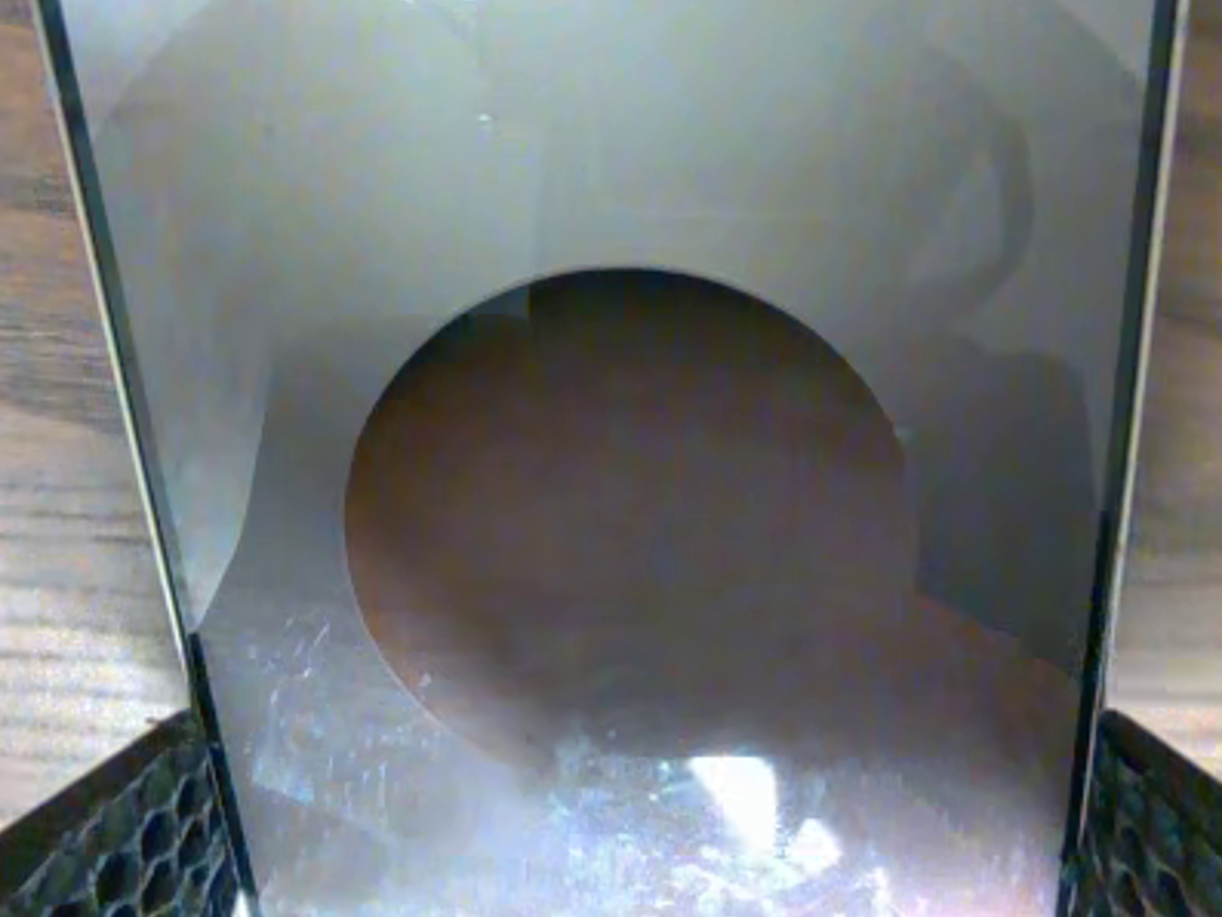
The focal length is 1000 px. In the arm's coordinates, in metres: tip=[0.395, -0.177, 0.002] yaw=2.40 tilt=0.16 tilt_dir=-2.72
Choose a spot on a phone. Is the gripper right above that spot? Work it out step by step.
Phone: at (614, 176)
Going straight down, the gripper lands at: (622, 779)
Gap right in the picture ≈ -0.001 m
Gap up in the picture ≈ 0.056 m
Picture right, in the arm's axes = (cos(yaw), sin(yaw)) = (cos(2.40), sin(2.40)) = (-0.737, 0.675)
Picture up, in the arm's axes = (-sin(yaw), cos(yaw)) = (-0.675, -0.737)
Move = gap right × picture right + gap up × picture up = -0.001 × (-0.737, 0.675) + 0.056 × (-0.675, -0.737) = (-0.037, -0.042) m
New position = tip + move = (0.395, -0.177) + (-0.037, -0.042) = (0.358, -0.219) m
Distance to move = √((-0.037)² + (-0.042)²) = 0.056 m
Lined up (within 0.02 m)? 0.056 ≥ 0.02, so no
